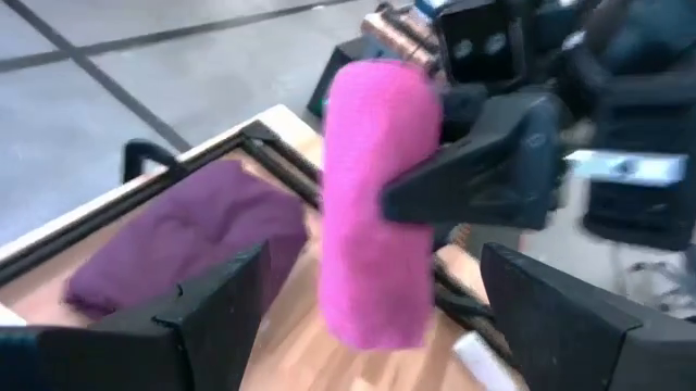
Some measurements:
For point (165, 41) versus point (342, 209), the deeper object is point (165, 41).
Depth-wise, point (157, 37) exceeds point (73, 111) by 57 cm.
The 3D distance between point (556, 49) and point (636, 272) comes to 395 cm.
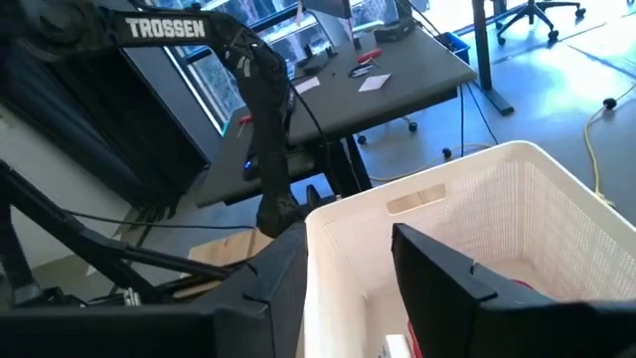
For point (491, 41) versus point (396, 67), the deeper object is point (491, 41).
Depth-wise, point (414, 171) exceeds point (229, 291) by 203 cm.
The 3D distance between point (156, 131) and point (402, 244) comes to 306 cm.
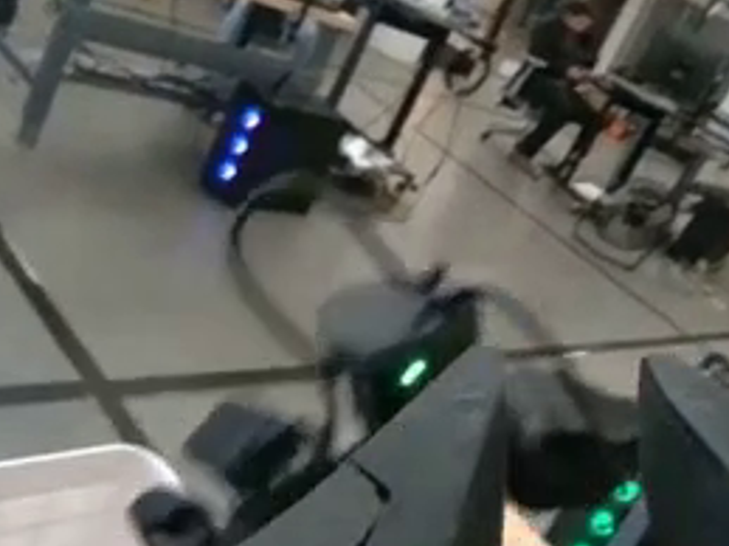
For point (164, 412) versus point (294, 111), the deeper object is point (294, 111).
The 3D distance between point (541, 94) and point (187, 49) comes to 267 cm.
